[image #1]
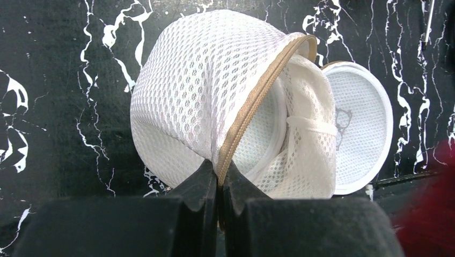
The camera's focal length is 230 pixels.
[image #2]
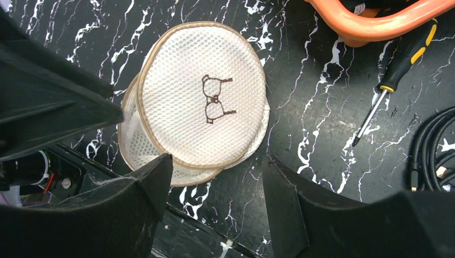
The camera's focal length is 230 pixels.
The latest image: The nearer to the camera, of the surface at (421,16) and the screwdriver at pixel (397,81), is the surface at (421,16).
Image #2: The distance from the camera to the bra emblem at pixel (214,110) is 269 millimetres.
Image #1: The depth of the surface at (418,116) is 331 millimetres.
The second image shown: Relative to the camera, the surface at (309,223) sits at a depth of 66 millimetres.
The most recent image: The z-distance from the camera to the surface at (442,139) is 251 millimetres.
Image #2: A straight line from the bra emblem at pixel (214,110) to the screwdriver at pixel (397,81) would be 209 millimetres long.
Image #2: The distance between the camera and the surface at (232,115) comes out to 280 millimetres.
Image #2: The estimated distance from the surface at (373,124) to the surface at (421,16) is 129 millimetres.
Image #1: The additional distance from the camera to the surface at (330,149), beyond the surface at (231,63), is 48 millimetres.
